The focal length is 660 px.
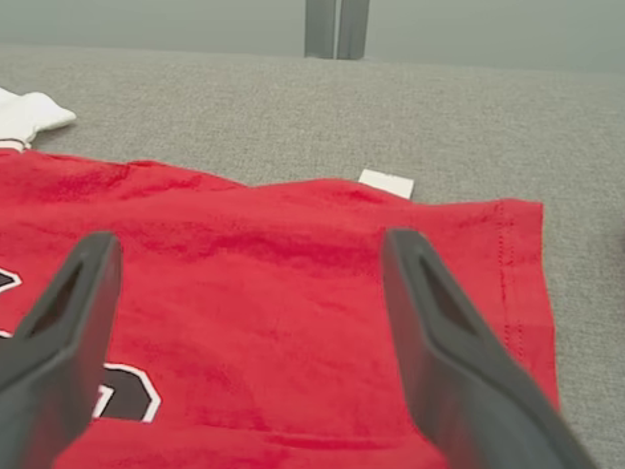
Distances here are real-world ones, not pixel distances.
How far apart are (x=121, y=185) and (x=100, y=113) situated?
0.102 meters

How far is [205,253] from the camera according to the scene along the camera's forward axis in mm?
288

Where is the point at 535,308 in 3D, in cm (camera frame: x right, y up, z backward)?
(8.8, -2.9, -27.9)

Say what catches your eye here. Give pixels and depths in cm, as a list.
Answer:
- garment (239, 214): 29.5 cm

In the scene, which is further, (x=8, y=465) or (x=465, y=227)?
(x=465, y=227)

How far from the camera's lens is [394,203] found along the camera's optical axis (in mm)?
315

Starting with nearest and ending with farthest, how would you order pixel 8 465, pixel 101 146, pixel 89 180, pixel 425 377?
pixel 8 465 → pixel 425 377 → pixel 89 180 → pixel 101 146

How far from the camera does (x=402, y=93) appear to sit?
1.462ft

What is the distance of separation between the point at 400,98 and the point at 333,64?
0.239ft

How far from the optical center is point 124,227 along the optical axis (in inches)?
11.38

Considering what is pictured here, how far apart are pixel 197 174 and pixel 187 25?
0.525m

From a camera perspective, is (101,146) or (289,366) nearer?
(289,366)

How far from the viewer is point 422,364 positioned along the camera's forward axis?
0.089 metres

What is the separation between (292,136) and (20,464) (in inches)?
12.91

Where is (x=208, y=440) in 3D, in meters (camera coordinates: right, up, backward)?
(-0.035, -0.068, -0.219)

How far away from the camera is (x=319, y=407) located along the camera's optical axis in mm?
241

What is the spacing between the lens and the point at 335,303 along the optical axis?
0.277m

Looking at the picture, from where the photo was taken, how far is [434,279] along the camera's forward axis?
97mm
